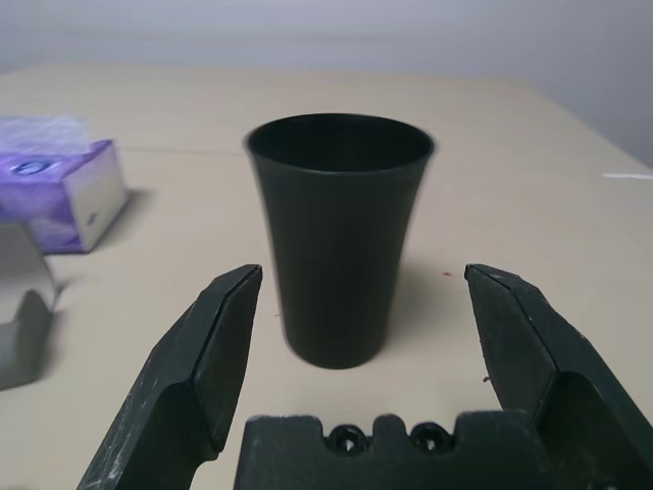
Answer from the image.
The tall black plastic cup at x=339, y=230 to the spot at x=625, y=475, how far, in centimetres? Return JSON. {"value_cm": 11.7}
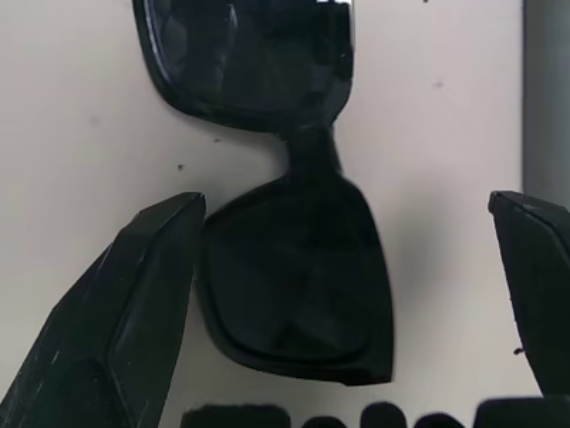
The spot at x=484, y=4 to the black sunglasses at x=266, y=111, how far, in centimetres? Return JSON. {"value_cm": 8.0}
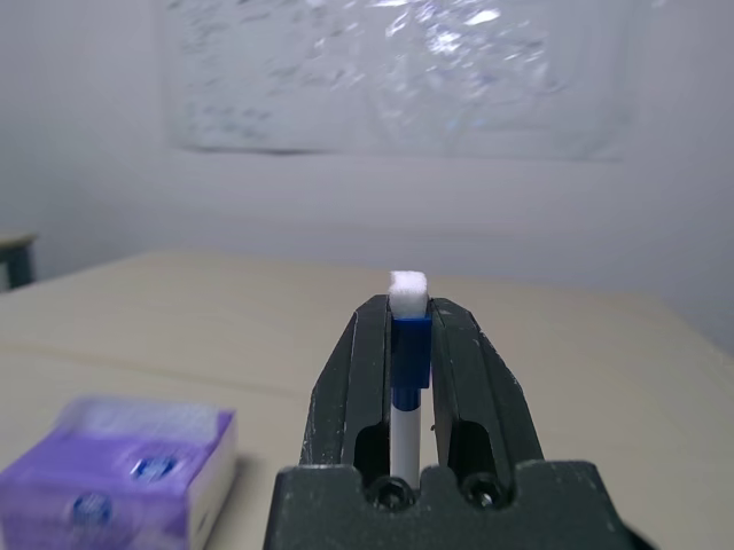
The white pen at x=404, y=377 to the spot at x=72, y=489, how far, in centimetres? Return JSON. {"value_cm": 26.2}
